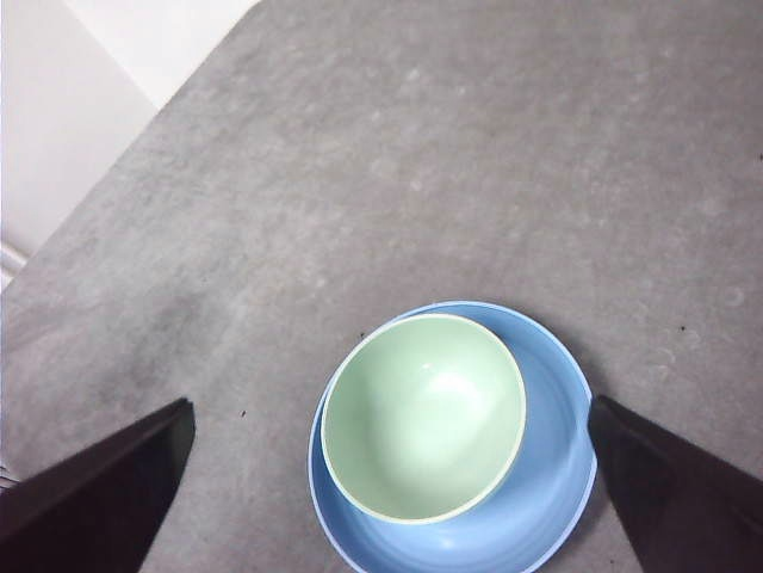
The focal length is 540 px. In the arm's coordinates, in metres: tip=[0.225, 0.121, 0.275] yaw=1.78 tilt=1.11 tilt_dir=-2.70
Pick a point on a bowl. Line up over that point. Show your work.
Bowl: at (423, 416)
Spot straight below the gripper: below the picture
Offset right in the picture ≈ -0.081 m
Offset up in the picture ≈ 0.123 m
Picture right, in the arm's axes = (cos(yaw), sin(yaw)) = (cos(1.78), sin(1.78)) = (-0.208, 0.978)
Picture up, in the arm's axes = (-sin(yaw), cos(yaw)) = (-0.978, -0.208)
Move = offset right * picture right + offset up * picture up = -0.081 * (-0.208, 0.978) + 0.123 * (-0.978, -0.208) = (-0.103, -0.105) m
Target = tip + move = (0.225, 0.121) + (-0.103, -0.105) = (0.122, 0.016) m
Distance to move = sqrt((-0.103)^2 + (-0.105)^2) = 0.147 m
Lined up already (within 0.02 m)? 0.147 >= 0.02, so no
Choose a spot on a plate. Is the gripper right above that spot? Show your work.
Plate: at (559, 418)
Spot straight below the gripper: below the picture
Offset right in the picture ≈ 0.013 m
Offset up in the picture ≈ 0.106 m
Picture right, in the arm's axes = (cos(yaw), sin(yaw)) = (cos(1.78), sin(1.78)) = (-0.208, 0.978)
Picture up, in the arm's axes = (-sin(yaw), cos(yaw)) = (-0.978, -0.208)
Move = offset right * picture right + offset up * picture up = 0.013 * (-0.208, 0.978) + 0.106 * (-0.978, -0.208) = (-0.106, -0.009) m
Target = tip + move = (0.225, 0.121) + (-0.106, -0.009) = (0.119, 0.112) m
Distance to move = sqrt((-0.106)^2 + (-0.009)^2) = 0.106 m
Lined up (within 0.02 m)? 0.106 >= 0.02, so no
